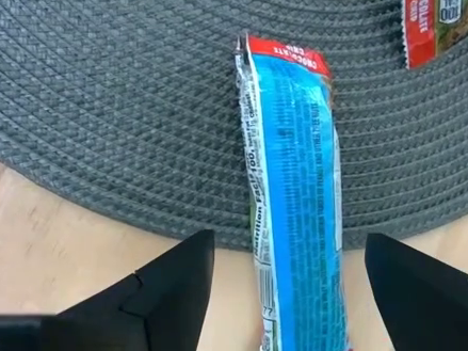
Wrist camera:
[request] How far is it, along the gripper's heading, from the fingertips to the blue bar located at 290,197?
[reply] 12 mm.
